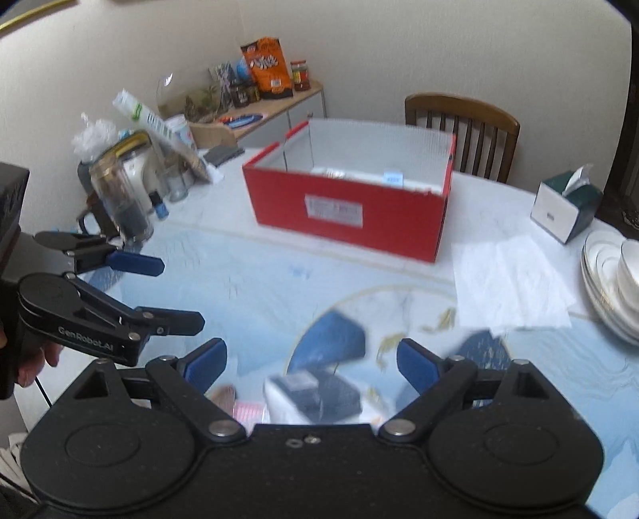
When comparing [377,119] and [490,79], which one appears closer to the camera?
[490,79]

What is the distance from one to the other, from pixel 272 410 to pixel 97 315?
0.395ft

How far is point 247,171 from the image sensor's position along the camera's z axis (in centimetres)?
39.6

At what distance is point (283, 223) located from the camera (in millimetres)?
446

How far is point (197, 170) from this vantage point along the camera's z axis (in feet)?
1.95

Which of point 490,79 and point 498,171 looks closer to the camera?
point 490,79

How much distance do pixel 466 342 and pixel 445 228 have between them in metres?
0.20

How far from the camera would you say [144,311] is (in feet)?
0.55

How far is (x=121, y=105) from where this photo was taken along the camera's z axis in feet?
1.35

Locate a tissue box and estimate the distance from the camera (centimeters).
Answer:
(563, 212), 33.7 centimeters

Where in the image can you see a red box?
[348,224]

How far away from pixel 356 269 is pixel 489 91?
979mm

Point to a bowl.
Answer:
(630, 276)

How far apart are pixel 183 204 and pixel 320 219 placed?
1.101 ft

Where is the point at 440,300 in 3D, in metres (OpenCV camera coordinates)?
(0.151, 0.032, 0.332)

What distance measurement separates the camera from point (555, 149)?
2.612 ft

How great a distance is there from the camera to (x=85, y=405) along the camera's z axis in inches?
2.02

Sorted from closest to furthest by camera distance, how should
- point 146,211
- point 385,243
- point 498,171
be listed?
point 385,243 < point 146,211 < point 498,171

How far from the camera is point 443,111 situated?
928mm

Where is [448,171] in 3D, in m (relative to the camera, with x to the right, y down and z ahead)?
(0.171, -0.129, 0.336)
